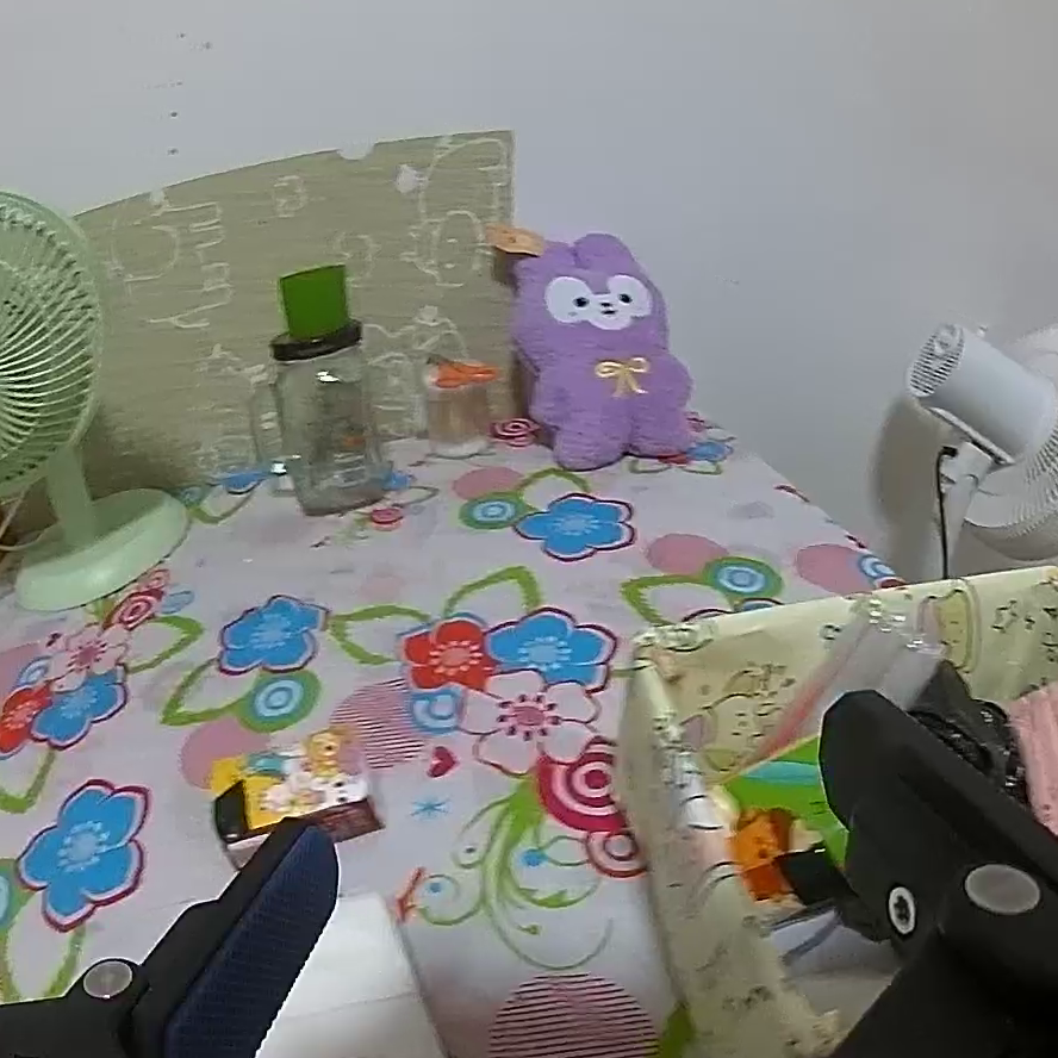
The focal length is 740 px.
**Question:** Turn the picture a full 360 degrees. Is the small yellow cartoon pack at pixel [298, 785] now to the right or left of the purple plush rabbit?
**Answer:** Left.

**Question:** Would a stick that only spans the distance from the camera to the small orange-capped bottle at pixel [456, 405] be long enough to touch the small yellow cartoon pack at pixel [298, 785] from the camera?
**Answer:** Yes.

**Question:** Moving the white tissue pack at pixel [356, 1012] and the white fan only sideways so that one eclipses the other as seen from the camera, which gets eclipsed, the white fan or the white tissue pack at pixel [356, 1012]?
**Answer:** The white fan.

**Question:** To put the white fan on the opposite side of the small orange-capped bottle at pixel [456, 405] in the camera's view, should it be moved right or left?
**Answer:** Left.

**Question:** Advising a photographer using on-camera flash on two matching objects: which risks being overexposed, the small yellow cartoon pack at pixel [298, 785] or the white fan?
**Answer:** The small yellow cartoon pack.

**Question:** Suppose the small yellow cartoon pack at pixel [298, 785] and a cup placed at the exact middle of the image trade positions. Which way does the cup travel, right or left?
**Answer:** Left.

